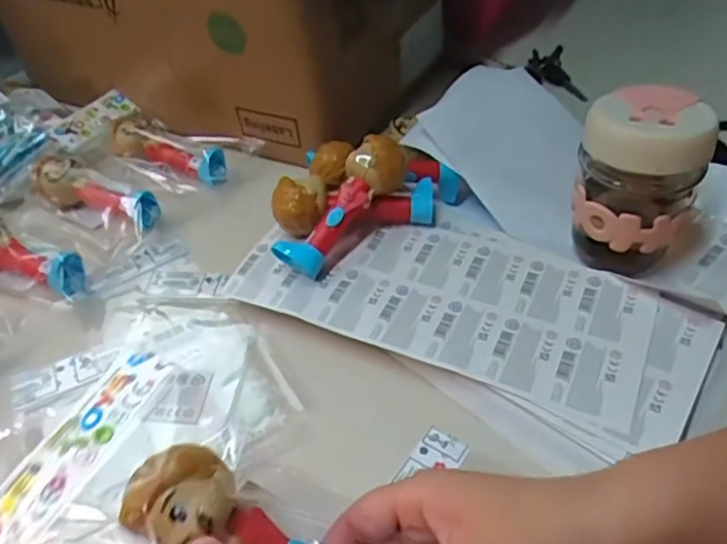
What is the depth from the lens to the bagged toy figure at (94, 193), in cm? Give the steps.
Edges: (32, 169), (156, 222)
Physical size across the line of sight ≈ 12.1 cm
Size in pixels = √((156 - 32)² + (222 - 169)²) = 135 px
Focal length ≈ 610 px
Depth = focal length × physical size / size in pixels = 610 × 12.1 / 135 = 54.7 cm
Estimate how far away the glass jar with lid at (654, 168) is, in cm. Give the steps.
Edges: (632, 85), (632, 275)
Physical size across the line of sight ≈ 13.2 cm
Size in pixels = 275 - 85 = 190 px
Depth = focal length × physical size / size in pixels = 610 × 13.2 / 190 = 42.4 cm
